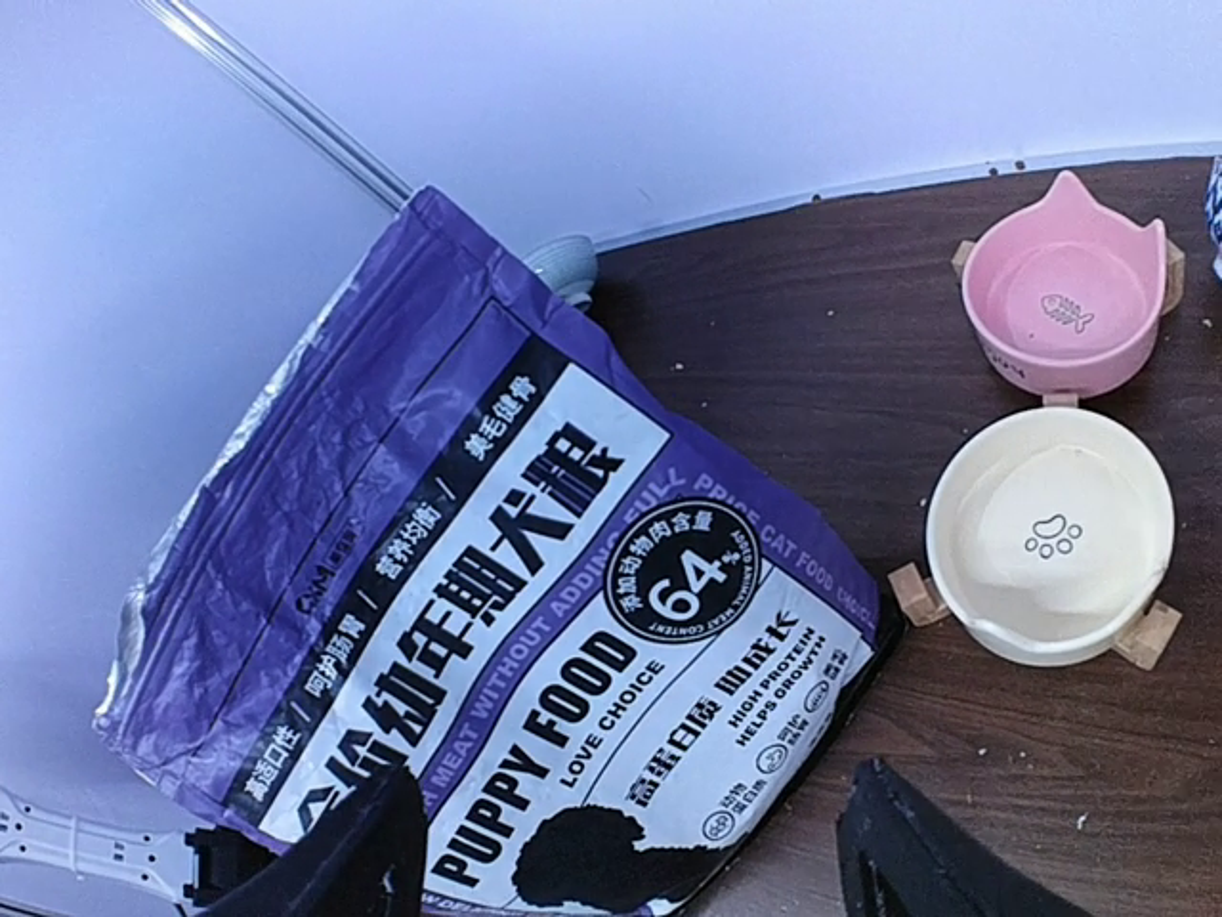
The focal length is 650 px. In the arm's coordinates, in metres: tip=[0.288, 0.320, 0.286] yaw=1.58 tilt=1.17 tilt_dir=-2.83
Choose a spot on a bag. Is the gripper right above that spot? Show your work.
Bag: pixel (455, 562)
Spot straight below the gripper: (942, 823)
Gap right in the image ~ -0.101 m
Gap up in the image ~ 0.092 m
Image right, in the arm's axes = (cos(yaw), sin(yaw)) = (cos(1.58), sin(1.58)) = (-0.009, 1.000)
Image up, in the arm's axes = (-sin(yaw), cos(yaw)) = (-1.000, -0.009)
Move = gap right * image right + gap up * image up = -0.101 * (-0.009, 1.000) + 0.092 * (-1.000, -0.009) = (-0.091, -0.102) m
Goal = tip + move = (0.288, 0.320) + (-0.091, -0.102) = (0.197, 0.218) m
Distance to move = sqrt((-0.091)**2 + (-0.102)**2) = 0.137 m
Lined up (within 0.02 m)? 0.137 >= 0.02, so no
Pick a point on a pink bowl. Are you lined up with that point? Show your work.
Pink bowl: pixel (1066, 277)
Spot straight below the gripper: (942, 823)
Gap right in the image ~ 0.172 m
Gap up in the image ~ 0.273 m
Image right, in the arm's axes = (cos(yaw), sin(yaw)) = (cos(1.58), sin(1.58)) = (-0.009, 1.000)
Image up, in the arm's axes = (-sin(yaw), cos(yaw)) = (-1.000, -0.009)
Move = gap right * image right + gap up * image up = 0.172 * (-0.009, 1.000) + 0.273 * (-1.000, -0.009) = (-0.275, 0.170) m
Goal = tip + move = (0.288, 0.320) + (-0.275, 0.170) = (0.013, 0.490) m
Distance to move = sqrt((-0.275)**2 + 0.170**2) = 0.323 m
Lined up (within 0.02 m)? 0.323 >= 0.02, so no
